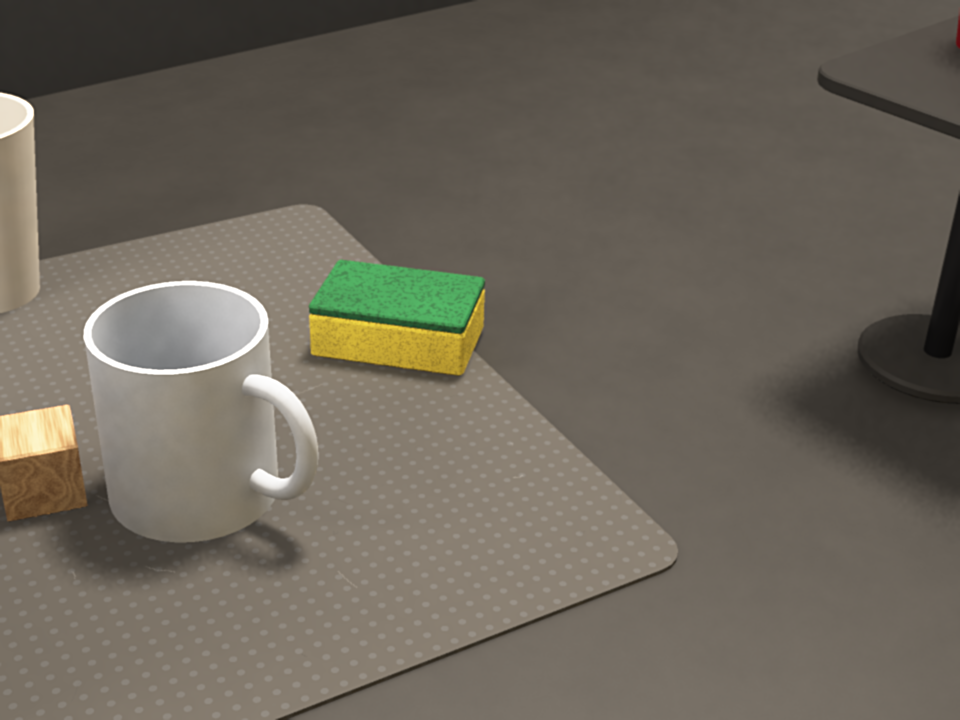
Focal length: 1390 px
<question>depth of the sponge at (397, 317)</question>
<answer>77.3 cm or so.</answer>
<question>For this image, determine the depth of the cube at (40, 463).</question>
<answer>The cube at (40, 463) sits about 65.6 cm away.</answer>
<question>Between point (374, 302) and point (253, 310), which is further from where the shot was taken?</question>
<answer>Point (374, 302) is the farther one.</answer>
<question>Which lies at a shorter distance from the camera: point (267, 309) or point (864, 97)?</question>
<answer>Point (864, 97) is nearer.</answer>
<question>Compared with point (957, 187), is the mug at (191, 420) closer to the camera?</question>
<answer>yep</answer>
